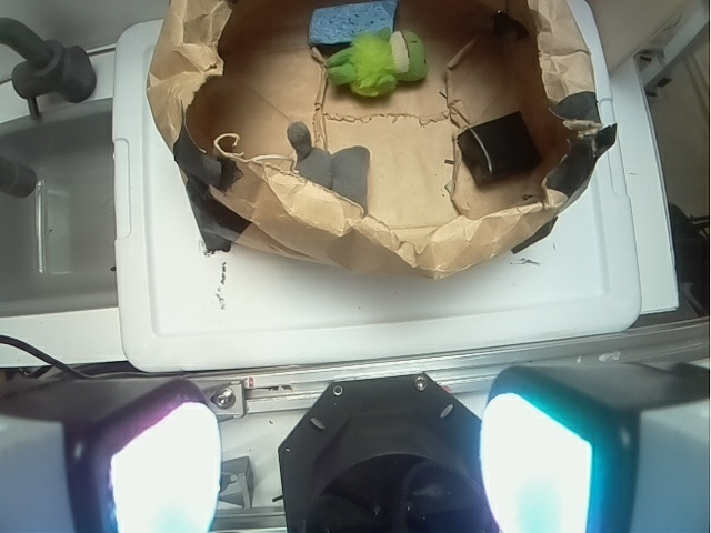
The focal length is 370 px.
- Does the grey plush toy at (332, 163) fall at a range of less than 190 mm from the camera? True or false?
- False.
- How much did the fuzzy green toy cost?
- The photo can't show what the toy cost.
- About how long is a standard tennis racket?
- A standard tennis racket is about 69 centimetres (27 inches) long.
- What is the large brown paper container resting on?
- A white plastic lid or tray
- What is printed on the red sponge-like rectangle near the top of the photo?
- It's blue, not red, with no clear print.
